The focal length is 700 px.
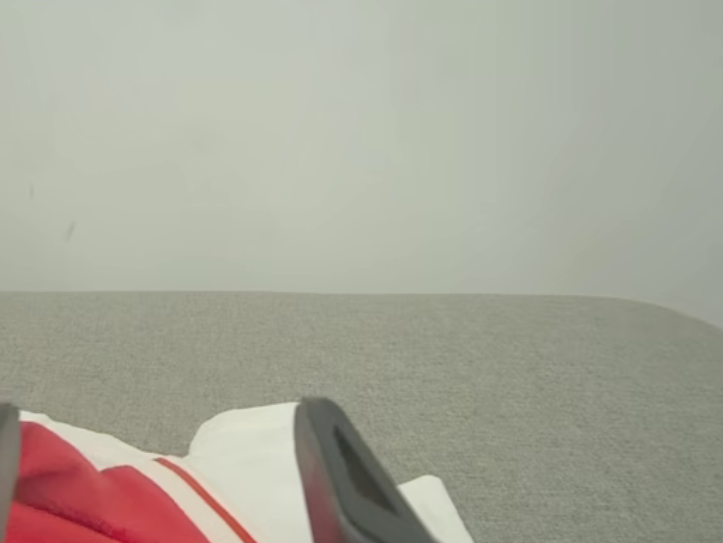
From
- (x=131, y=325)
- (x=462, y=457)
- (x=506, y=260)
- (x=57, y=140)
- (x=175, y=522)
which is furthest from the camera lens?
(x=506, y=260)

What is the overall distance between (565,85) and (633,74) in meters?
0.056

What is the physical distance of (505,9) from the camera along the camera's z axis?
0.658m

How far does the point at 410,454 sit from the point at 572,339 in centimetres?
19.6

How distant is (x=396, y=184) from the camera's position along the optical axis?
0.688 m

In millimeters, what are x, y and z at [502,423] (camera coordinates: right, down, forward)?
(67, 74, 356)

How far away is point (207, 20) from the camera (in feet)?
2.010

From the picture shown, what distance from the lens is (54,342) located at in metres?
0.379

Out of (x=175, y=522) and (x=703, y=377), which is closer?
(x=175, y=522)

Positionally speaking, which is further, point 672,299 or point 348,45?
point 672,299

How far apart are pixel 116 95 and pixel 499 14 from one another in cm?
32.6

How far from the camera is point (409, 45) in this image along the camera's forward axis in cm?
65.3

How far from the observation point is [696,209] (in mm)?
747

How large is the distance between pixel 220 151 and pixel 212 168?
0.054 ft

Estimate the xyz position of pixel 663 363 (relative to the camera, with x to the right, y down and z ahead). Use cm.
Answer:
(17.4, 5.7, 46.1)

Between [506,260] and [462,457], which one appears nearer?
[462,457]

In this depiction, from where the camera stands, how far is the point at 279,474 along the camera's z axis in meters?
0.248

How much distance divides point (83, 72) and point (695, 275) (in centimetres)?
60.5

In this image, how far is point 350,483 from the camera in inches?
3.69

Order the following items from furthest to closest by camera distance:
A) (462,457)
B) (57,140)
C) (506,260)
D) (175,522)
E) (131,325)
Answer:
(506,260)
(57,140)
(131,325)
(462,457)
(175,522)

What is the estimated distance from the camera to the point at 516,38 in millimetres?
669

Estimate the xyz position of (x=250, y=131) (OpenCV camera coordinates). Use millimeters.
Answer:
(-101, -125, 647)

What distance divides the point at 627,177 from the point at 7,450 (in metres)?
0.701
